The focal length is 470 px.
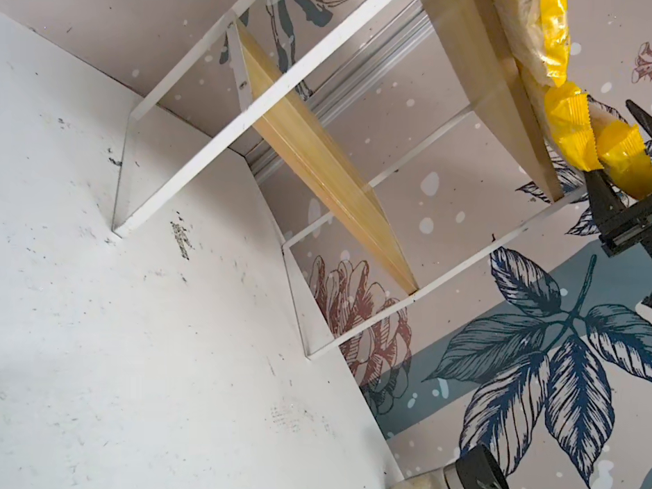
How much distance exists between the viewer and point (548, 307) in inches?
26.21

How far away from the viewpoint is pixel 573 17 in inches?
28.00

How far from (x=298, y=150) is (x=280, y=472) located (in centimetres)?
26.8

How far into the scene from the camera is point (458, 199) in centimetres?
73.7

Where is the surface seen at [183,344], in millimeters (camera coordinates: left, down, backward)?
(125, 82, -395)

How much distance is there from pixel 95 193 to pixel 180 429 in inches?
8.28

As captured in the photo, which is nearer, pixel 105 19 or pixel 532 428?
pixel 105 19

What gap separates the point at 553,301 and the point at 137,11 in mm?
638

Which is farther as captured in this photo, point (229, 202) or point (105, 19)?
point (229, 202)

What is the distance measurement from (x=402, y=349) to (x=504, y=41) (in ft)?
1.538

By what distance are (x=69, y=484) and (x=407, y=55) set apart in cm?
75.2

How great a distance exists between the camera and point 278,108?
17.13 inches

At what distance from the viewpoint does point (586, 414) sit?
62.5cm

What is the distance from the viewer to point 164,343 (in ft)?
1.224

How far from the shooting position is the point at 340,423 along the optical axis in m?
0.561

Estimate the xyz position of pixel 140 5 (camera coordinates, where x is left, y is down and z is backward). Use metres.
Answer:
(0.221, -0.259, -0.567)

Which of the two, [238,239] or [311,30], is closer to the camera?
[238,239]

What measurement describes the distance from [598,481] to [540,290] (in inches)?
9.59

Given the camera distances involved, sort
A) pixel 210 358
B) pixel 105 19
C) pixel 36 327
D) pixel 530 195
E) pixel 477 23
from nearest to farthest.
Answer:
pixel 36 327 < pixel 477 23 < pixel 210 358 < pixel 105 19 < pixel 530 195

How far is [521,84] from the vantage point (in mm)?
405

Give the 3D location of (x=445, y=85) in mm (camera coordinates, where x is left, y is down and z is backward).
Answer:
(-183, -228, -776)

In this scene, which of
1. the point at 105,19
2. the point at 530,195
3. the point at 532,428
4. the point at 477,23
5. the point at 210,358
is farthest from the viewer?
the point at 530,195

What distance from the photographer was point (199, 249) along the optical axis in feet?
1.683
